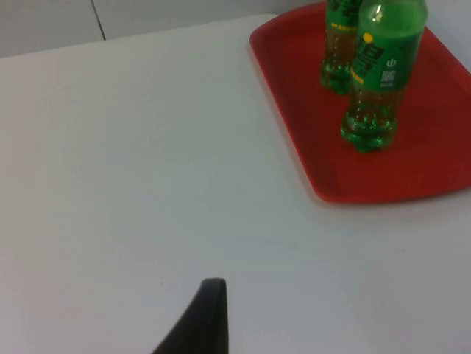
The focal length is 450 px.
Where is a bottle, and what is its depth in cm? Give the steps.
Location: (391, 25)
Endpoints: (352, 69), (409, 78)
Span in pixels = sqrt((409 - 352)^2 + (78 - 69)^2) = 58 px
True span ≈ 5.7 cm
Depth = focal length * true span / span in pixels = 450 * 5.7 / 58 = 44.2 cm
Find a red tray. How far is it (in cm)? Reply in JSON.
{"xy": [427, 161], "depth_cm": 51.9}
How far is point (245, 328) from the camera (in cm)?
41.2
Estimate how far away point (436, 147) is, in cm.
53.2
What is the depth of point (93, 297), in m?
0.443
